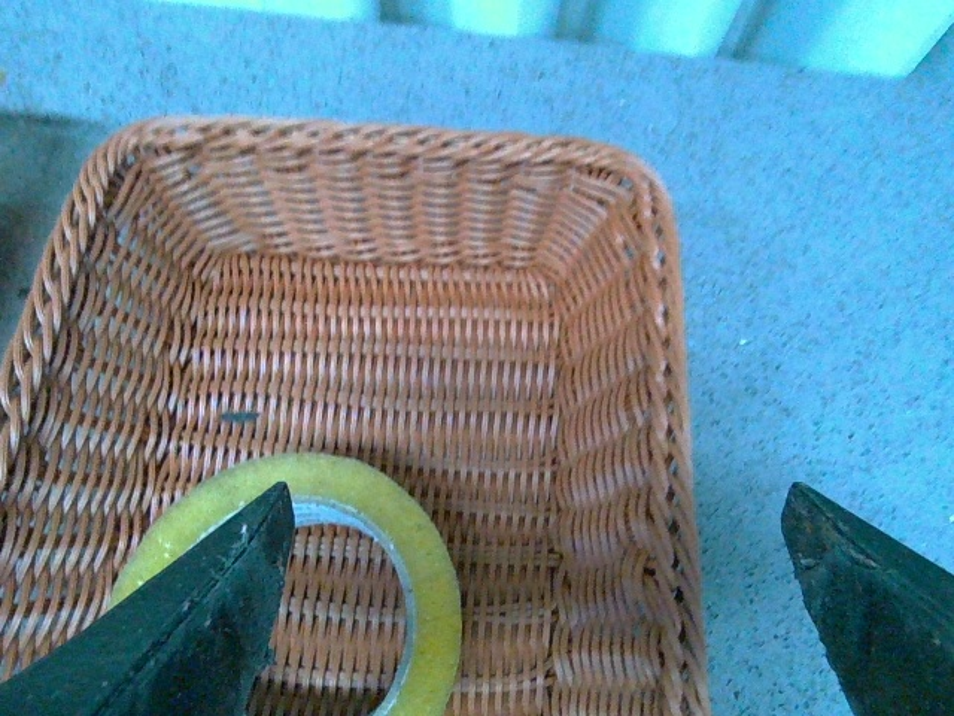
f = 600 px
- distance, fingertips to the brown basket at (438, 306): 188 mm
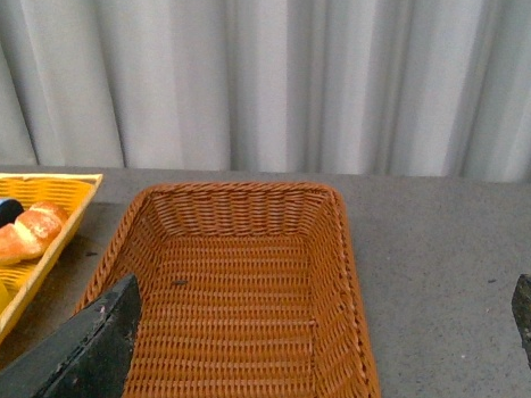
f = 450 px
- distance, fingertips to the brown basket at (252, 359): 328 mm
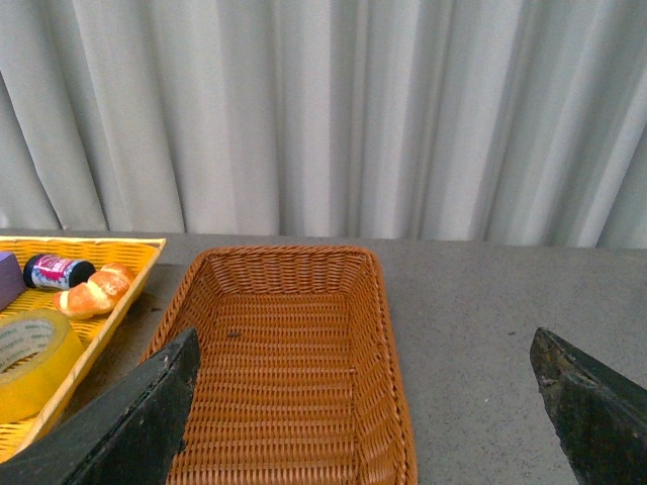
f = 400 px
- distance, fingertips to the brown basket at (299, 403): 328 mm
